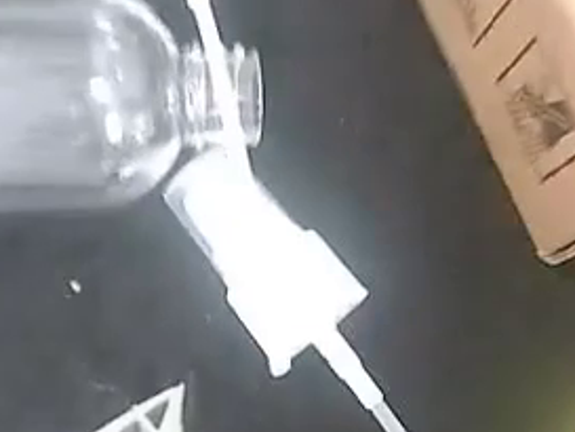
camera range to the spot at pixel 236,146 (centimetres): 18.9
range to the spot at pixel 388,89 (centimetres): 21.3
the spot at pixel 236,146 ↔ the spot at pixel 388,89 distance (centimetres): 4.3
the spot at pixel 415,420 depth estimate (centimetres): 19.4
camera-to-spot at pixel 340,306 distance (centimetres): 19.2
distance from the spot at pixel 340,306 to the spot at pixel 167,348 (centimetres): 3.6
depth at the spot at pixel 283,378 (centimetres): 19.3
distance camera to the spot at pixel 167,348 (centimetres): 19.2
